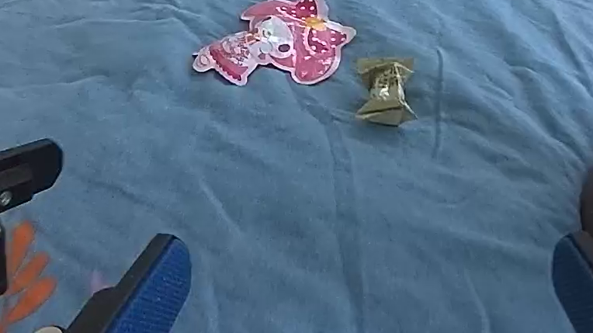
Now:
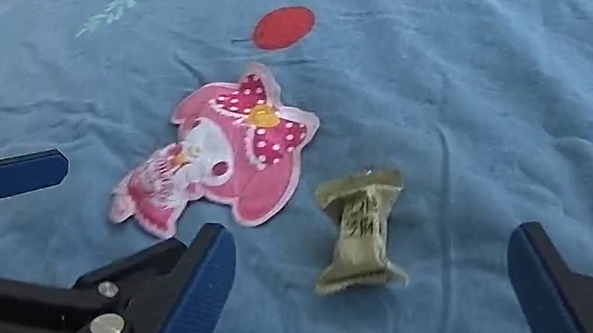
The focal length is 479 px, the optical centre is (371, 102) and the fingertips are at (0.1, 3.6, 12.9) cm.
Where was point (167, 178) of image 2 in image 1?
[245, 46]
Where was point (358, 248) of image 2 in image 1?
[388, 93]
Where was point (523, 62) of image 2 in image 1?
[495, 23]
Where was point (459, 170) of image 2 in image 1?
[449, 70]
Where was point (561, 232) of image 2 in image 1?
[512, 114]
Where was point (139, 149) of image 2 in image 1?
[213, 32]
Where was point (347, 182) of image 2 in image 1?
[379, 60]
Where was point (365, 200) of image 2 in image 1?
[392, 69]
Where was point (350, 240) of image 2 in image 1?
[381, 89]
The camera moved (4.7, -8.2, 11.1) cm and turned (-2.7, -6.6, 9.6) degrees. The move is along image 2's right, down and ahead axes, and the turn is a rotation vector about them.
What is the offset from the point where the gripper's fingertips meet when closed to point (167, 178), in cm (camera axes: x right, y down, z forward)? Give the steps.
In image 1: (245, 46)
Lens distortion: significant, but it mostly cancels in the depth
With the camera's turn undone = (245, 46) rotated by (2.7, 6.6, -9.6) degrees = (293, 42)
Parallax in y = 42 - 178 = -136 px
Pixels from centre = 42 - 102 = -60 px
Depth = (focal length * move down - pixels from centre * move ahead) / parallax = (479 * (-8.2) - (-60) * 11.1) / (-136) = (-3927.8 - (-666)) / (-136) = -3261.8 / (-136) = 24.0 cm
Right of the camera: about -11.0 cm
Down from the camera: about 4.1 cm
Offset = (right, down, depth) - fingertips = (-11.0, 4.1, 24.0) - (0.1, 3.6, 12.9) = (-11.1, 0.5, 11.1) cm
Between the fingers? no
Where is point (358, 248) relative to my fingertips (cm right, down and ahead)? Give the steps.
In image 1: (388, 93)
Lens distortion: small
With the camera's turn undone = (388, 93) rotated by (2.7, 6.6, -9.6) degrees = (440, 63)
Parallax in y = 63 - 248 = -185 px
Pixels from centre = 63 - 102 = -39 px
Depth = (focal length * move down - pixels from centre * move ahead) / parallax = (479 * (-8.2) - (-39) * 11.1) / (-185) = (-3927.8 - (-432.9)) / (-185) = -3494.9 / (-185) = 18.9 cm
Right of the camera: about -0.5 cm
Down from the camera: about 6.0 cm
Offset = (right, down, depth) - fingertips = (-0.5, 6.0, 18.9) - (0.1, 3.6, 12.9) = (-0.6, 2.4, 6.0) cm
Between the fingers? no
